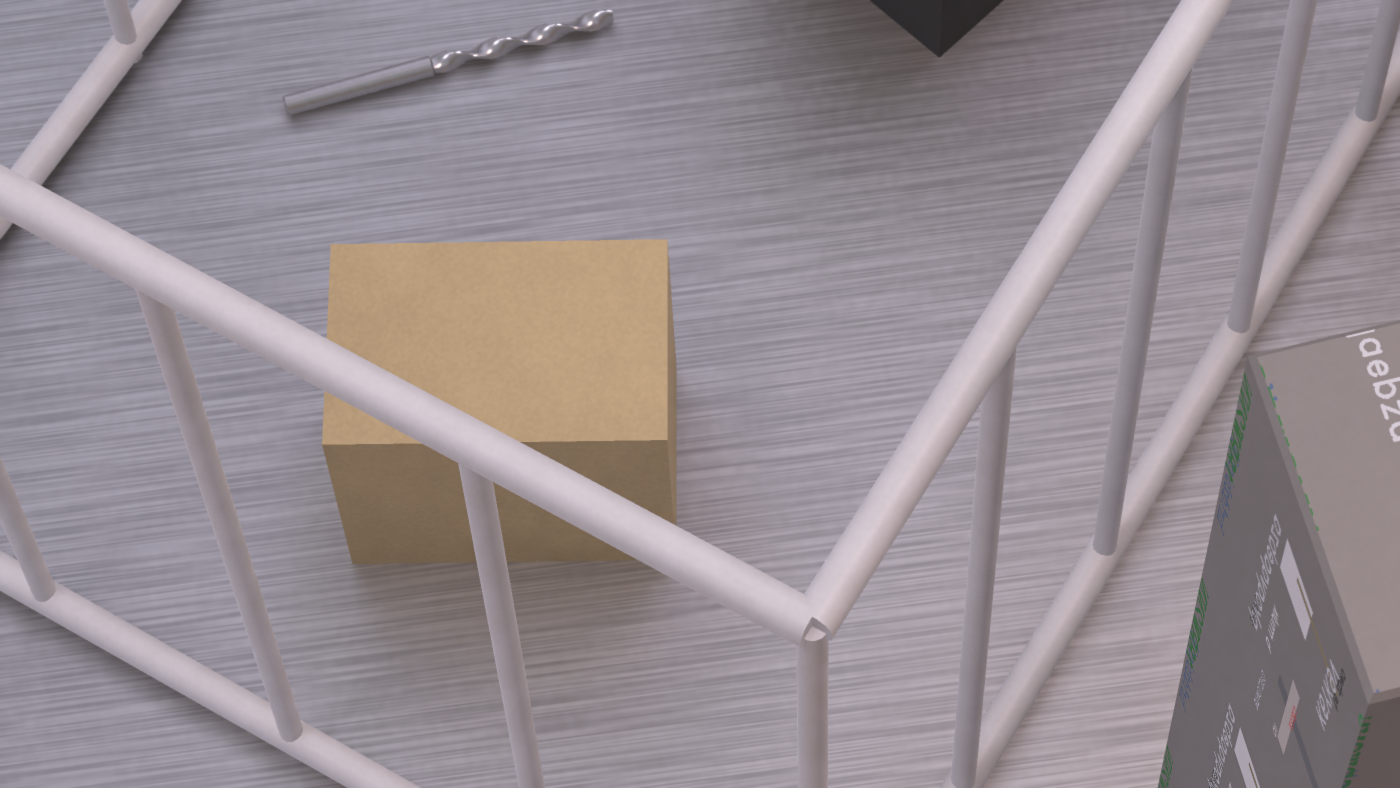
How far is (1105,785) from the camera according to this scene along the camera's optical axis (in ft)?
2.051

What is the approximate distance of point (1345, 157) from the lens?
0.666 meters

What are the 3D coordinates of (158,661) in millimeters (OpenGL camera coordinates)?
(-84, -42, -632)

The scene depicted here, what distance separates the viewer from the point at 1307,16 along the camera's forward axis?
22.28 inches

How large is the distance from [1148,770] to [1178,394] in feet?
0.207

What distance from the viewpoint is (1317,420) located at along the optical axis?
0.454 m

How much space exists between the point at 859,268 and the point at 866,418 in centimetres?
2.7

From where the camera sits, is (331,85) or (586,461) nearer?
(586,461)

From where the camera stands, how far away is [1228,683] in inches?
20.17

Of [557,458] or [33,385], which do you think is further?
[33,385]

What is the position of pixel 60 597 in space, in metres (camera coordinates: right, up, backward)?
(-0.100, -0.032, -0.637)

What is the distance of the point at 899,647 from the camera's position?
63.6 cm

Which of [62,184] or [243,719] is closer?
[243,719]

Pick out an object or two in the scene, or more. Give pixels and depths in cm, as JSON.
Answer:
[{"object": "block", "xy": [514, 368], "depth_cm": 61.1}]

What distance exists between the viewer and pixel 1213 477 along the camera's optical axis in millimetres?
648

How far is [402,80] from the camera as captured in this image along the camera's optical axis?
2.237ft

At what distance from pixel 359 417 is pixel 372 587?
0.147 feet

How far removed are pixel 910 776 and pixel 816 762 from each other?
128 mm
